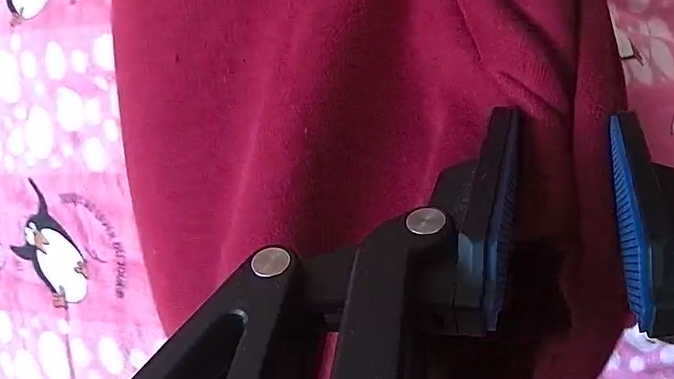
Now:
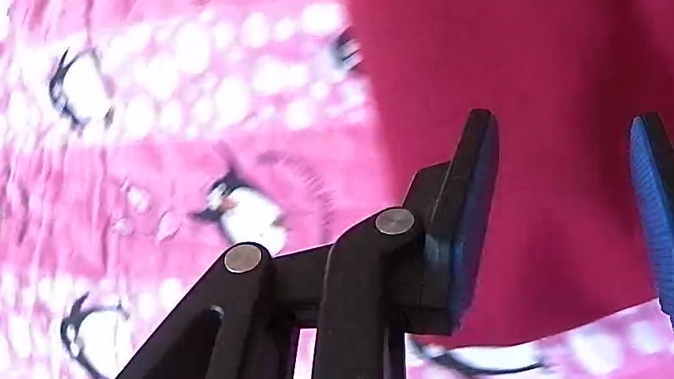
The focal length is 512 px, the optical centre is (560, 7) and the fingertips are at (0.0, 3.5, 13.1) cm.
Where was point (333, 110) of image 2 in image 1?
[122, 153]
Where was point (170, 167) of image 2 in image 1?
out of view
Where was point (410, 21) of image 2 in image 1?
[160, 60]
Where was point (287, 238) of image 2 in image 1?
[88, 284]
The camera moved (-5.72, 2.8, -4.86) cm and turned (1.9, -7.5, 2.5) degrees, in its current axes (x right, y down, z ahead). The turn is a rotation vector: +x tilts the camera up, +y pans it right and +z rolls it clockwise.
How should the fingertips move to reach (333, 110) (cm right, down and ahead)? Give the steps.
Match in image 1: (122, 153)
Lens distortion: too large to triangulate
Depth by eye ≈ 22.4 cm
Right of the camera ≈ -10.8 cm
Down from the camera ≈ 4.9 cm
From the fingertips = (right, down, depth) - fingertips = (-10.8, 4.9, 22.4) - (0.0, 3.5, 13.1) = (-10.8, 1.4, 9.3) cm
Between the fingers? no
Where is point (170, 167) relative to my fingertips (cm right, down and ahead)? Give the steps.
Match in image 1: out of view, so can't triangulate
Depth by eye ≈ 19.1 cm
Right of the camera ≈ -19.5 cm
Down from the camera ≈ 8.0 cm
From the fingertips = (right, down, depth) - fingertips = (-19.5, 8.0, 19.1) - (0.0, 3.5, 13.1) = (-19.5, 4.5, 6.0) cm
Between the fingers? no
